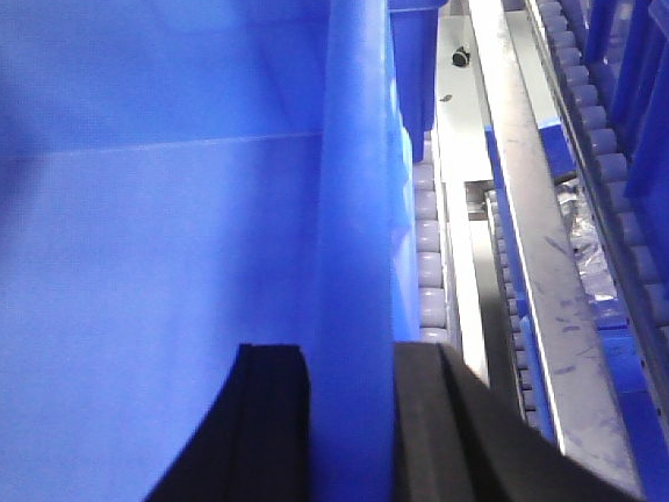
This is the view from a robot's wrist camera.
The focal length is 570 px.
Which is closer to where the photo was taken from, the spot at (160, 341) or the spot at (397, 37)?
spot at (160, 341)
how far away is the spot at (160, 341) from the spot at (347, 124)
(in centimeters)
18.1
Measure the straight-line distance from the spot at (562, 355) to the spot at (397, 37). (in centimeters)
23.0
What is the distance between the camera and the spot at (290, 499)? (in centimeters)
7.3
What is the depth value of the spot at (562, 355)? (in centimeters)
36.7
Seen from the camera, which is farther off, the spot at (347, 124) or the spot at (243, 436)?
spot at (347, 124)
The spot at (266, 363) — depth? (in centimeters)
10.2
